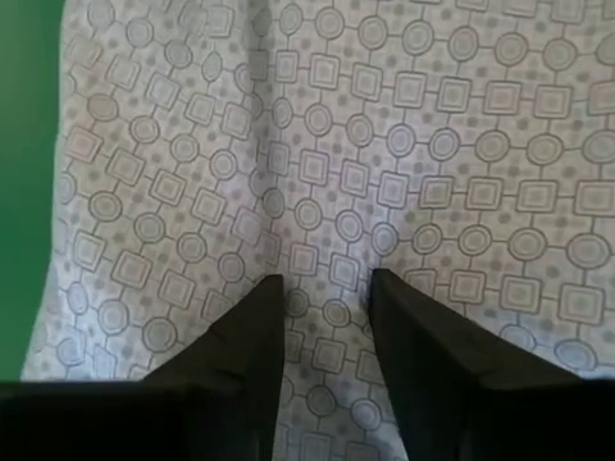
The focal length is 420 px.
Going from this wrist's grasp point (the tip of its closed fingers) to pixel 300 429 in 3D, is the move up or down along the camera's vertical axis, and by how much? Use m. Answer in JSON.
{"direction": "down", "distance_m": 0.032}

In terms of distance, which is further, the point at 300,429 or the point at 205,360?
the point at 300,429

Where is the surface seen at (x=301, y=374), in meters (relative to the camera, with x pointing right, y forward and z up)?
(-0.002, 0.105, -0.036)

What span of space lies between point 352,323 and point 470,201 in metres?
0.042

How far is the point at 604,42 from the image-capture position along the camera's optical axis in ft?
0.335

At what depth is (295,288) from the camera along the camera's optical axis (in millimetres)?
107

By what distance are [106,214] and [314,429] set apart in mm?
82

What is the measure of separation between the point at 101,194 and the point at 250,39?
0.061 metres

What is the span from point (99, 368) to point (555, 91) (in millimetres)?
139

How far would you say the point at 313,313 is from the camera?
0.105 metres

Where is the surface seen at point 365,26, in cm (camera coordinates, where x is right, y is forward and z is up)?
(1.5, 11.0, 5.4)

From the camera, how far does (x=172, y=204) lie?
11.7 centimetres

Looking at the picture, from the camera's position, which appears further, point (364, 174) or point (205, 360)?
point (364, 174)

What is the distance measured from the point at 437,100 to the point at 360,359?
0.223 feet

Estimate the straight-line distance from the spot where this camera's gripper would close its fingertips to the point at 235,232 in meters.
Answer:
0.032

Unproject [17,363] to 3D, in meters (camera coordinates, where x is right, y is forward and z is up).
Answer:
(-0.085, 0.117, -0.039)

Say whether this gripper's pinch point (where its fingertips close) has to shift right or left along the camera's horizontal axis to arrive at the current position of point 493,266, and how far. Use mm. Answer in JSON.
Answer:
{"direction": "right", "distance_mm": 39}

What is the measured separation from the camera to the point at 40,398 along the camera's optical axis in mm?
33

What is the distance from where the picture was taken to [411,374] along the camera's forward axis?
0.262ft

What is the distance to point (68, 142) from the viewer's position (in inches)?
4.75

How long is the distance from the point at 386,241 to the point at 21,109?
12.4 cm

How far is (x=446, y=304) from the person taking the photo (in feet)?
0.333

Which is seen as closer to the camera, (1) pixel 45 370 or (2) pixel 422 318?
(2) pixel 422 318

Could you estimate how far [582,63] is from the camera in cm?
10.3

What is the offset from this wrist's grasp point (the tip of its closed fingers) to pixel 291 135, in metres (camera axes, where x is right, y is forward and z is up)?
(-0.010, 0.003, 0.045)
